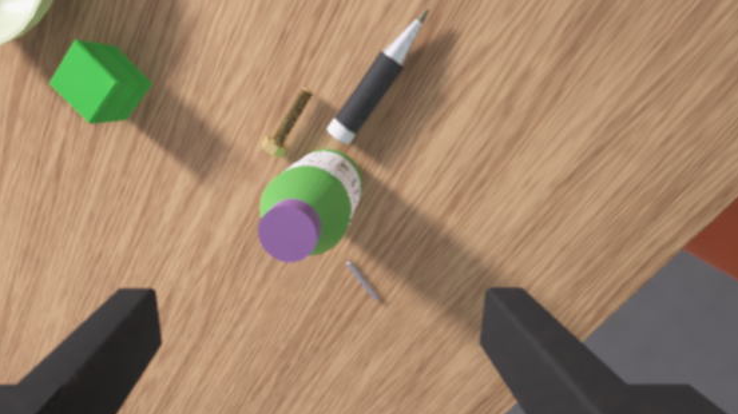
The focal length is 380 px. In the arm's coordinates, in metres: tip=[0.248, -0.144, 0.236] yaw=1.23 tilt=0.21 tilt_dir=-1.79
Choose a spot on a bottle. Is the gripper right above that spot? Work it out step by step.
Bottle: pixel (309, 206)
Going straight down, the gripper lands at: (365, 192)
Error right in the image ≈ -0.020 m
Error up in the image ≈ 0.018 m, ignoring height (the point only appears below the landing spot because of the viewpoint)
Image right, in the arm's axes = (cos(yaw), sin(yaw)) = (cos(1.23), sin(1.23)) = (0.334, 0.942)
Image up, in the arm's axes = (-sin(yaw), cos(yaw)) = (-0.942, 0.334)
Move = error right · image right + error up · image up = -0.020 · (0.334, 0.942) + 0.018 · (-0.942, 0.334) = (-0.024, -0.013) m
New position = tip + move = (0.248, -0.144) + (-0.024, -0.013) = (0.224, -0.157) m
Distance to move = √((-0.024)² + (-0.013)²) = 0.027 m
Lined up (within 0.02 m)? 0.027 ≥ 0.02, so no
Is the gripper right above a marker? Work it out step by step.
Marker: pixel (375, 84)
Going straight down, the gripper lands at: (365, 192)
Error right in the image ≈ 0.005 m
Error up in the image ≈ 0.078 m
Image right, in the arm's axes = (cos(yaw), sin(yaw)) = (cos(1.23), sin(1.23)) = (0.334, 0.942)
Image up, in the arm's axes = (-sin(yaw), cos(yaw)) = (-0.942, 0.334)
Move = error right · image right + error up · image up = 0.005 · (0.334, 0.942) + 0.078 · (-0.942, 0.334) = (-0.072, 0.031) m
New position = tip + move = (0.248, -0.144) + (-0.072, 0.031) = (0.176, -0.113) m
Distance to move = √((-0.072)² + 0.031²) = 0.078 m
Lined up (within 0.02 m)? 0.078 ≥ 0.02, so no
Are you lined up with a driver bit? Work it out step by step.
Driver bit: pixel (361, 279)
Going straight down, the gripper lands at: (365, 192)
Error right in the image ≈ -0.002 m
Error up in the image ≈ -0.071 m
Image right, in the arm's axes = (cos(yaw), sin(yaw)) = (cos(1.23), sin(1.23)) = (0.334, 0.942)
Image up, in the arm's axes = (-sin(yaw), cos(yaw)) = (-0.942, 0.334)
Move = error right · image right + error up · image up = -0.002 · (0.334, 0.942) + (-0.071) · (-0.942, 0.334) = (0.066, -0.026) m
New position = tip + move = (0.248, -0.144) + (0.066, -0.026) = (0.314, -0.170) m
Distance to move = √(0.066² + (-0.026)²) = 0.071 m
Lined up (within 0.02 m)? 0.071 ≥ 0.02, so no
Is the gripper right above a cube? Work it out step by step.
Cube: pixel (99, 82)
Going straight down, the gripper lands at: (365, 192)
Error right in the image ≈ -0.183 m
Error up in the image ≈ 0.082 m
Image right, in the arm's axes = (cos(yaw), sin(yaw)) = (cos(1.23), sin(1.23)) = (0.334, 0.942)
Image up, in the arm's axes = (-sin(yaw), cos(yaw)) = (-0.942, 0.334)
Move = error right · image right + error up · image up = -0.183 · (0.334, 0.942) + 0.082 · (-0.942, 0.334) = (-0.138, -0.145) m
New position = tip + move = (0.248, -0.144) + (-0.138, -0.145) = (0.110, -0.289) m
Distance to move = √((-0.138)² + (-0.145)²) = 0.200 m
Lined up (within 0.02 m)? 0.200 ≥ 0.02, so no
